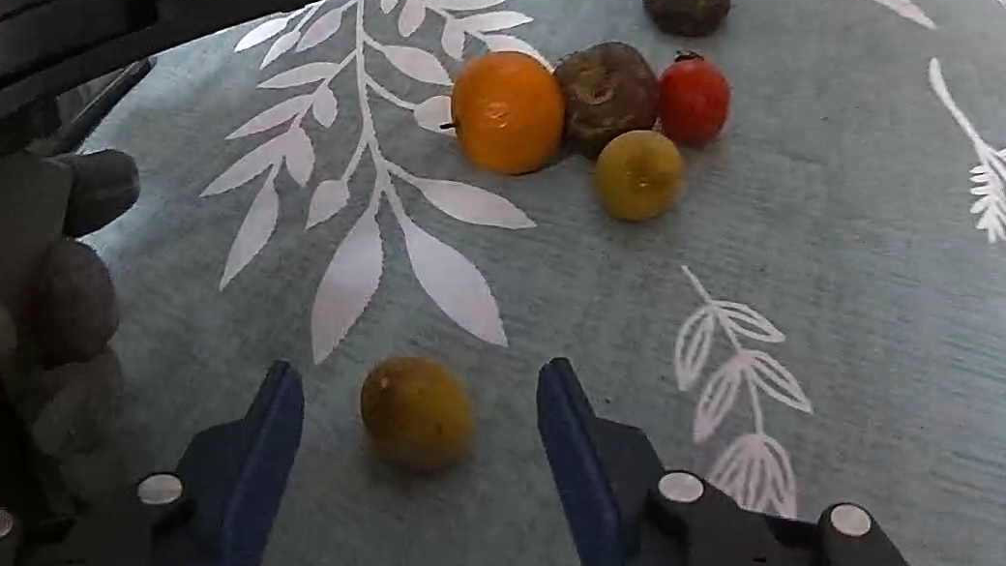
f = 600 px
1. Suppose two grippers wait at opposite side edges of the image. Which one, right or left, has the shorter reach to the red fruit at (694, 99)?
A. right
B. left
A. right
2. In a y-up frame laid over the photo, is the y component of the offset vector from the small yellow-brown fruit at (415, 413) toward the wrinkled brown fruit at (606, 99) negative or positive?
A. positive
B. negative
A. positive
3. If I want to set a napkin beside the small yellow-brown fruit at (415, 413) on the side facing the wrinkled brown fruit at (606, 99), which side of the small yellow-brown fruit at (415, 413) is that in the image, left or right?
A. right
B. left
A. right
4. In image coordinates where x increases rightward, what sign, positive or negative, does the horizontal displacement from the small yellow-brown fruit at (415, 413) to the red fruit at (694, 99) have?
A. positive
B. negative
A. positive
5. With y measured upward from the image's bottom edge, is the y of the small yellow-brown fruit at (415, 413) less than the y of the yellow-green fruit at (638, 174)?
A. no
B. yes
B. yes
